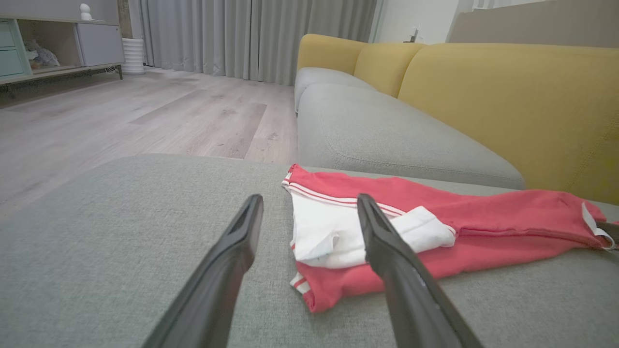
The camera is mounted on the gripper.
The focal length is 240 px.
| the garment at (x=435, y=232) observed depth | 19.3 centimetres |
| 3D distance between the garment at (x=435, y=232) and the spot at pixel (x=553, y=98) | 72.9 centimetres |
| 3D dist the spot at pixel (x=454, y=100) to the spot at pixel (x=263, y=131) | 108.1 centimetres |
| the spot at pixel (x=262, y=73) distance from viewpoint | 334.0 centimetres |
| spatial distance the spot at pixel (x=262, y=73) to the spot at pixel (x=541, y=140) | 335.2 centimetres |
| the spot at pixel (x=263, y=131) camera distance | 155.7 centimetres |
